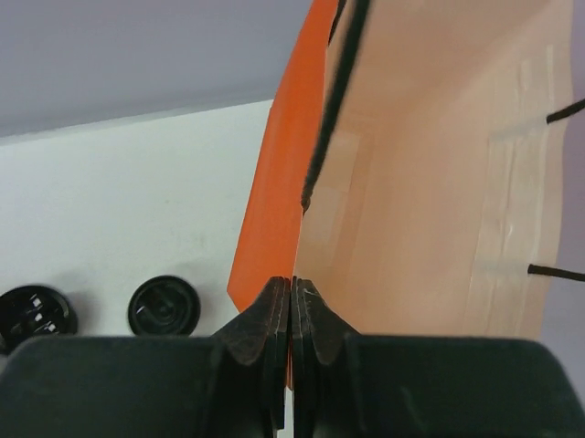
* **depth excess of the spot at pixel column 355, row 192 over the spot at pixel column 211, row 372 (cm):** 21
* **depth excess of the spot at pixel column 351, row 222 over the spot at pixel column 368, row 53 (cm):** 3
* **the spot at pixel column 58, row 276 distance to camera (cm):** 53
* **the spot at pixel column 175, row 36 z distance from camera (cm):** 54
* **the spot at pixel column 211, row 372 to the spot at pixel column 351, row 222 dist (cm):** 21
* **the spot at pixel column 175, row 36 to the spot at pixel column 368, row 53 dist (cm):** 45
